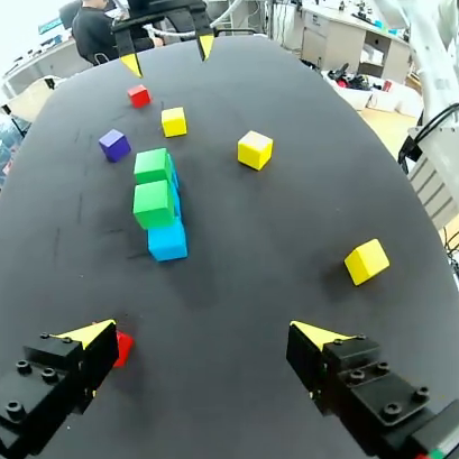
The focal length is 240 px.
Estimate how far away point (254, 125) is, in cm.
30.9
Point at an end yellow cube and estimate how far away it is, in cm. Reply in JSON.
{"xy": [254, 146], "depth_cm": 24.5}
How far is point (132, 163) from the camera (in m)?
0.30
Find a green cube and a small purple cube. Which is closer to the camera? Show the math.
Green cube: pixel (154, 210), depth: about 18.9 cm
Small purple cube: pixel (115, 144), depth: about 28.5 cm
Comparison: 18.9 < 28.5
Answer: green cube
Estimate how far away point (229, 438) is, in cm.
14.8
